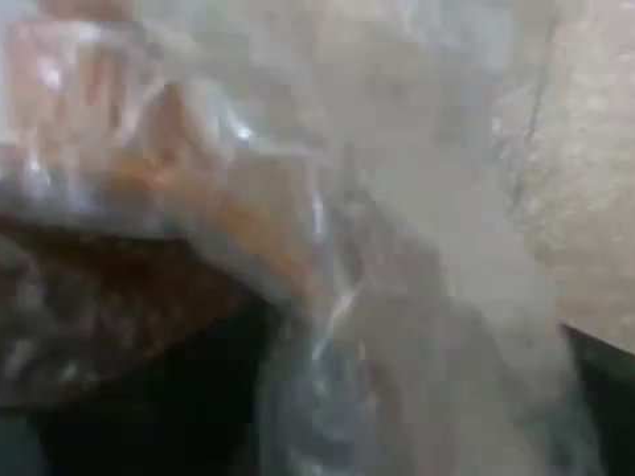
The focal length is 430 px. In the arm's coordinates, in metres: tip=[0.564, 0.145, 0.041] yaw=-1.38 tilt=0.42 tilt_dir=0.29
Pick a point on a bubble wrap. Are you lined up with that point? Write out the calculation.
Bubble wrap: at (634, 171)
Going straight down, the gripper lands at: (368, 298)
Offset right in the image ≈ 0.095 m
Offset up in the image ≈ 0.046 m
Image right, in the arm's axes = (cos(yaw), sin(yaw)) = (cos(-1.38), sin(-1.38)) = (0.190, -0.982)
Image up, in the arm's axes = (-sin(yaw), cos(yaw)) = (0.982, 0.190)
Move = offset right × image right + offset up × image up = 0.095 × (0.190, -0.982) + 0.046 × (0.982, 0.190) = (0.063, -0.085) m
New position = tip + move = (0.564, 0.145) + (0.063, -0.085) = (0.627, 0.060) m
Distance to move = √(0.063² + (-0.085)²) = 0.106 m
Lined up (within 0.02 m)? 0.106 ≥ 0.02, so no
